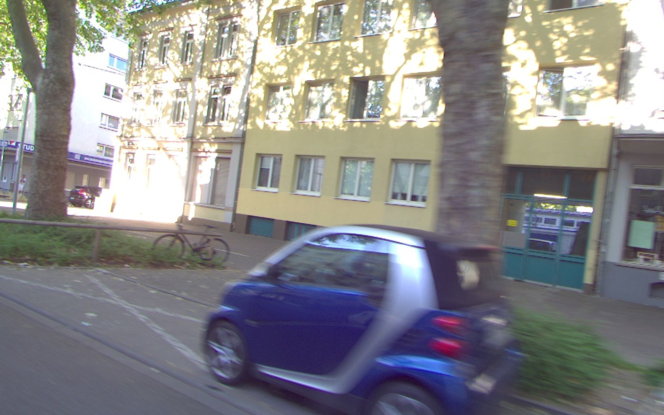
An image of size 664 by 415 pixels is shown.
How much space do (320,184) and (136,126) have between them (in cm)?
1531

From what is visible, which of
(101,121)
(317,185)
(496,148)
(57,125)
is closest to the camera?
(496,148)

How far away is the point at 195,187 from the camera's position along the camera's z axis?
84.3 ft

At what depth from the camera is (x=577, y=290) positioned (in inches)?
546

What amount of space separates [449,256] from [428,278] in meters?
0.21

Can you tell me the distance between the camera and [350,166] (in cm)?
1963

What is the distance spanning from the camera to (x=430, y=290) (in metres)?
2.94

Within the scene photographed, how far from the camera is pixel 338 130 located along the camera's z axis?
1976cm

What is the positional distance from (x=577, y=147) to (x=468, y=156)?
11052 millimetres

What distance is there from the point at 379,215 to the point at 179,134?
47.6ft

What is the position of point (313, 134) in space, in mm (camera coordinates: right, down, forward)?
(-841, -3230, 20612)

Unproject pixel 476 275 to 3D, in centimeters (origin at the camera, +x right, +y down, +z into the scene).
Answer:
(105, 47, 312)

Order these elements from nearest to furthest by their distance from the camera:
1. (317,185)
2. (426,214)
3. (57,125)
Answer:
(57,125), (426,214), (317,185)

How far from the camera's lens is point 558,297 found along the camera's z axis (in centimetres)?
1247

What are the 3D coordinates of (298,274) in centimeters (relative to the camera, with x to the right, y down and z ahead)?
(-30, 59, 397)

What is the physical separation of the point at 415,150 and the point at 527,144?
4.29 metres

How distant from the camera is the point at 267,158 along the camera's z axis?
22.6 metres

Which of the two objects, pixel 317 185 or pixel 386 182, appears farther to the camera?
pixel 317 185

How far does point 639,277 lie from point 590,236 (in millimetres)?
1842

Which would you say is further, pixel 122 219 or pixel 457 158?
pixel 122 219

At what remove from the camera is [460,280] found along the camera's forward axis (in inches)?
115

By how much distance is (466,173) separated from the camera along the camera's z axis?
5102mm
